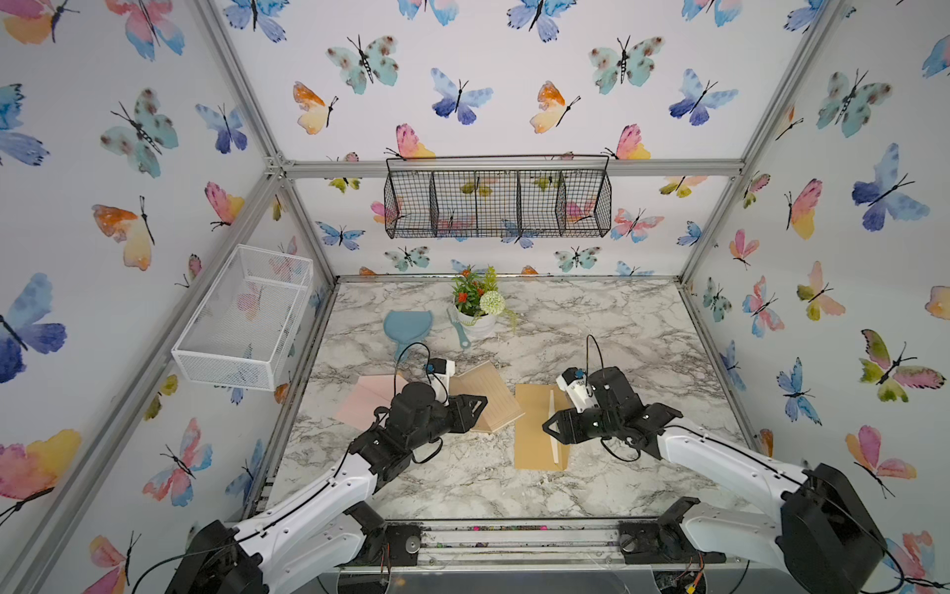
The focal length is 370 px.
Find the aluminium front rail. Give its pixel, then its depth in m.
(583, 543), 0.767 m
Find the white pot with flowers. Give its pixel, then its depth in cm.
(477, 301), 97.3 cm
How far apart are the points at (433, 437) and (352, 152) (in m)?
0.733
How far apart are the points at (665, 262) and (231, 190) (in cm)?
121.3
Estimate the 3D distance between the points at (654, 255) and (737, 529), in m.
0.834
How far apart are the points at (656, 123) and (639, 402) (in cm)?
67.4
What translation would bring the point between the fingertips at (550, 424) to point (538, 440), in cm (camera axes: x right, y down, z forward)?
-1.8, 5.7, 6.3
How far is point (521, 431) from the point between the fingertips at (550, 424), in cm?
10.6
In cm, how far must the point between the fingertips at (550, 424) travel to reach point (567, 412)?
10.9
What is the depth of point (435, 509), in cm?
80.7
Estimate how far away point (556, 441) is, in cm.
89.0
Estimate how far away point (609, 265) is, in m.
1.240
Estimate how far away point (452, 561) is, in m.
0.742
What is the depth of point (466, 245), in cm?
117.9
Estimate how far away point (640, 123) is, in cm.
90.2
